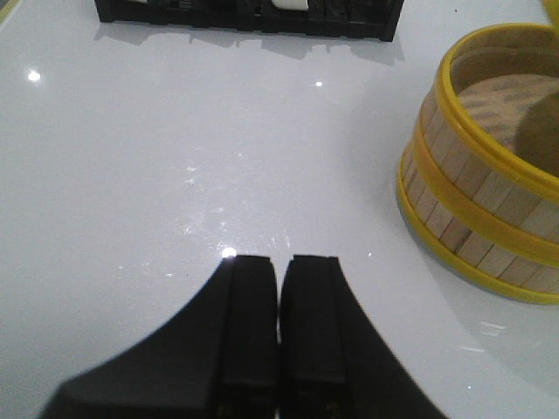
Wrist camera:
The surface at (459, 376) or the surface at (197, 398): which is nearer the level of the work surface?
the surface at (459, 376)

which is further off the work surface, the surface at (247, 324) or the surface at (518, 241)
the surface at (247, 324)

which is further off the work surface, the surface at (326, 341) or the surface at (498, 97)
the surface at (326, 341)

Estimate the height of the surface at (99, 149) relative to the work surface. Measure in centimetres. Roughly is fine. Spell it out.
zero centimetres

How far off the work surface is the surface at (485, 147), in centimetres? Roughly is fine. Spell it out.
thirteen centimetres

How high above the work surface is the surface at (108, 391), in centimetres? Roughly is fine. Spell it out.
twenty-six centimetres

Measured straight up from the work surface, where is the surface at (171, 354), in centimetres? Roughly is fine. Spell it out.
twenty-five centimetres

